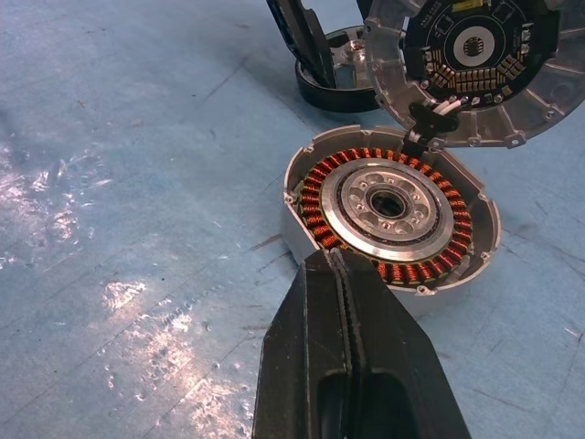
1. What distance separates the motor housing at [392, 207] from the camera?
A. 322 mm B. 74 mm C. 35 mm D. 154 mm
D
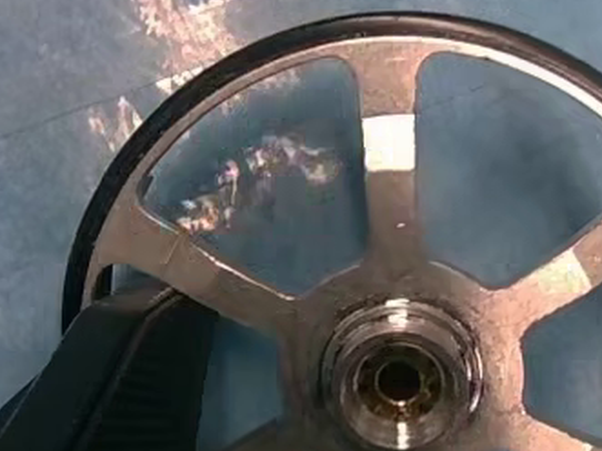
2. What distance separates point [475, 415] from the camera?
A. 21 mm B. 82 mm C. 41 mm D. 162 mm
B
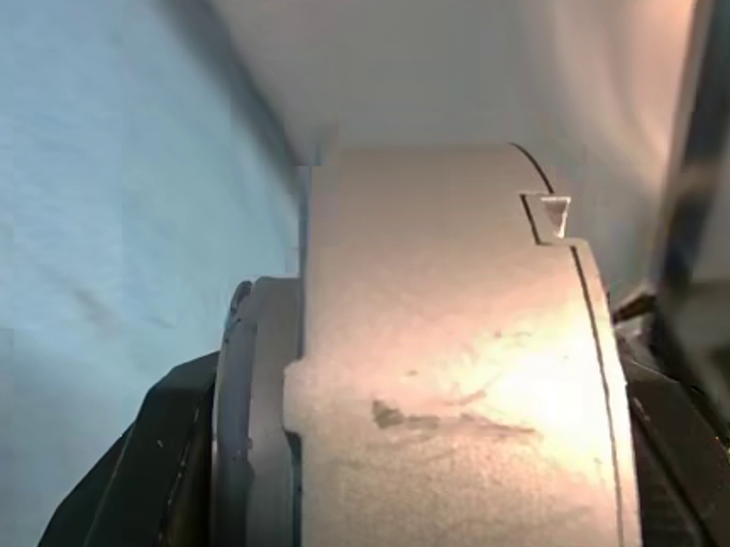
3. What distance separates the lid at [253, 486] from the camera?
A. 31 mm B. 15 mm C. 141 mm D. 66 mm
D
